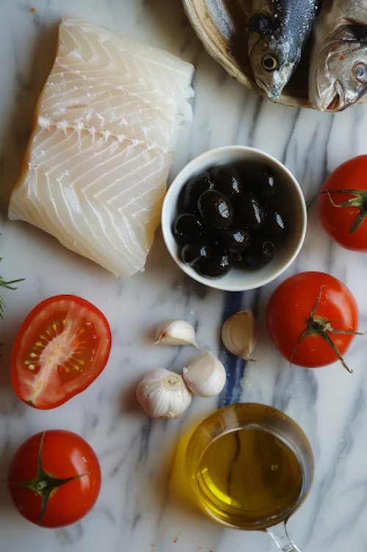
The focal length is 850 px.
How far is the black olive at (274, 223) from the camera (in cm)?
54.9
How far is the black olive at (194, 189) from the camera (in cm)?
55.4
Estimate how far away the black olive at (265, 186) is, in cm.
55.2
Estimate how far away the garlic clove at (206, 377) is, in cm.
58.4
